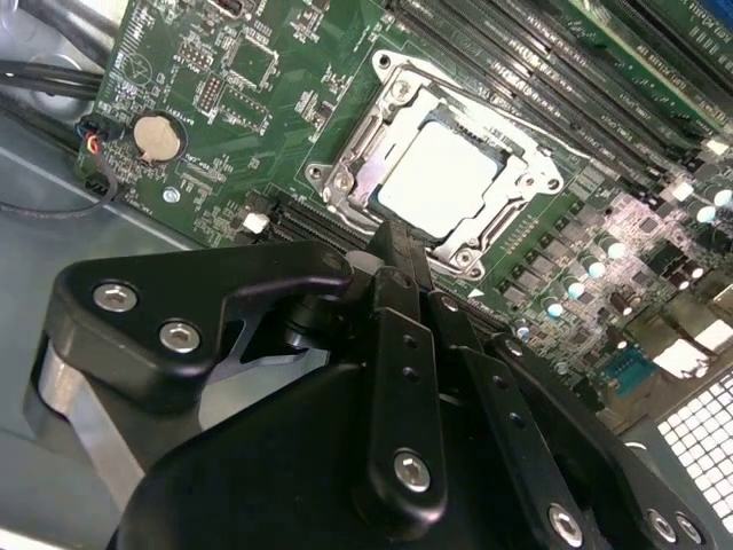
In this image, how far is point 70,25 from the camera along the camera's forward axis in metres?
0.196

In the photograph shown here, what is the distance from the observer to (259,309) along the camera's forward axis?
0.310ft

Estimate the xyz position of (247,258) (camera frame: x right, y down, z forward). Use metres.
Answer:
(-0.025, -0.003, 0.097)

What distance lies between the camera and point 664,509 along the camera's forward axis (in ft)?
0.267

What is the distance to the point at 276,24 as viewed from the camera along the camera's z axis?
182 mm

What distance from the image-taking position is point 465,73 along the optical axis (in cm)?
18.8

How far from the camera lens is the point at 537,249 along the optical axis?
0.227 metres

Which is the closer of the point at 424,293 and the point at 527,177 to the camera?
the point at 424,293

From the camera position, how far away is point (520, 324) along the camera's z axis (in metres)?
0.245

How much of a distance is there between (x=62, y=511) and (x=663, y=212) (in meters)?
0.237

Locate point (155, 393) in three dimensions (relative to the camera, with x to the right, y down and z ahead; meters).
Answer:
(-0.031, 0.018, 0.067)

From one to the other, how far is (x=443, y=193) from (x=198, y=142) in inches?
4.48

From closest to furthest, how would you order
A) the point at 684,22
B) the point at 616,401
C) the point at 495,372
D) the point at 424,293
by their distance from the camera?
the point at 495,372
the point at 424,293
the point at 684,22
the point at 616,401

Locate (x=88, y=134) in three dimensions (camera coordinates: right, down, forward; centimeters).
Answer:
(-11.5, -5.7, 18.7)

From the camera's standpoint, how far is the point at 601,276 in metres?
0.235

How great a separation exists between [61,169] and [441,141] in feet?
0.579

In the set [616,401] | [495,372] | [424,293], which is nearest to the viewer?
[495,372]

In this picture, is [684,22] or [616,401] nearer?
[684,22]

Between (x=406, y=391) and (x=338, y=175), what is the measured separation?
0.144 m

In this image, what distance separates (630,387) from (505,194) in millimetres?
142

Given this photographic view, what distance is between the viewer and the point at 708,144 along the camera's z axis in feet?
0.600

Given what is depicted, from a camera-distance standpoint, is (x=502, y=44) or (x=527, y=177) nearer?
(x=502, y=44)
